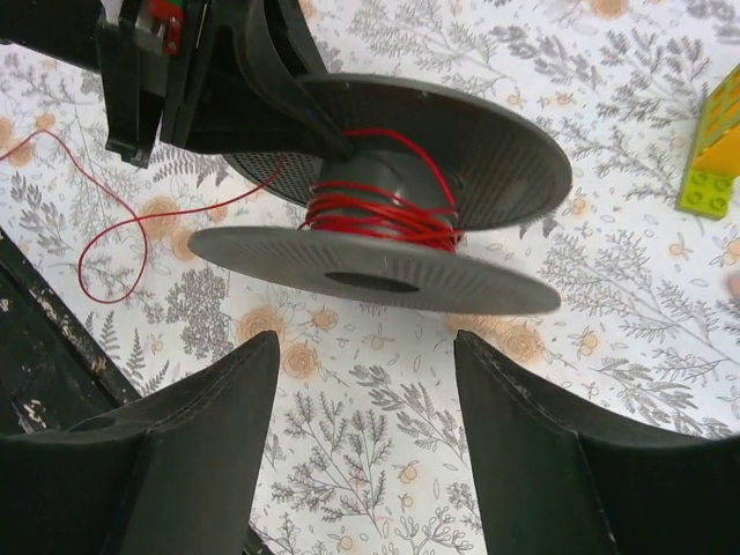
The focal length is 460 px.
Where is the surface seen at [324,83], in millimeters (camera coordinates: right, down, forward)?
(-18, -78, 177)

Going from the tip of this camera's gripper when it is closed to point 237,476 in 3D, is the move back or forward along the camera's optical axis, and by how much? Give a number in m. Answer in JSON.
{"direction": "back", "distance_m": 0.045}

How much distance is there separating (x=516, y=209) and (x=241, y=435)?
206mm

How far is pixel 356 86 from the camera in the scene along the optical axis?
0.569ft

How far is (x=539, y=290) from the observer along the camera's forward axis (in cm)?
20.4

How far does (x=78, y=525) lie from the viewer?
54 millimetres

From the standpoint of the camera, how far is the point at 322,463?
0.347 meters

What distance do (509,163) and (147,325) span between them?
327 millimetres

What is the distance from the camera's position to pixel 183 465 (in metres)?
0.075

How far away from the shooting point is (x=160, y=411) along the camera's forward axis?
81mm

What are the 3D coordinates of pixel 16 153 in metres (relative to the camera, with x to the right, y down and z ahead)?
(-0.354, -0.129, 0.449)

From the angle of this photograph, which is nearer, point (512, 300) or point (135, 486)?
point (135, 486)

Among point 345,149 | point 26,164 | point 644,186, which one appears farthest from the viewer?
point 26,164

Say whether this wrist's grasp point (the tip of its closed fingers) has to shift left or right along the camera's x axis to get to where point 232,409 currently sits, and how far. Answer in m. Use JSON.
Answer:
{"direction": "left", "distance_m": 0.029}

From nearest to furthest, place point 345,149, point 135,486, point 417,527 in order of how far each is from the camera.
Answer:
point 135,486 < point 345,149 < point 417,527

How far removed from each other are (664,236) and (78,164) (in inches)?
20.63

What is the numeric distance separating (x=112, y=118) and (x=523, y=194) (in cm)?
19.1

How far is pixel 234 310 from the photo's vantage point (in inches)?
15.06

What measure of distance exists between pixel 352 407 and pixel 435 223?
0.185m

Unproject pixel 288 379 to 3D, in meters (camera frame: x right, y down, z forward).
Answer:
(-0.066, 0.078, 0.364)

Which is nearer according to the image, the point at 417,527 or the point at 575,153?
the point at 417,527

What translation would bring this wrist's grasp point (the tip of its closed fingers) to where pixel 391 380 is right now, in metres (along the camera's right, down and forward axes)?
(0.018, 0.057, 0.203)

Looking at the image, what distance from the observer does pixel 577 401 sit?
8.9cm

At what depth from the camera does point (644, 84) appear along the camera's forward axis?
0.374m

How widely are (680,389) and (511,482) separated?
0.305 meters

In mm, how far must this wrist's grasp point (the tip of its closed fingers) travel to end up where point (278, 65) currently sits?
96

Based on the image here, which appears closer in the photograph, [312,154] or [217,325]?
[312,154]
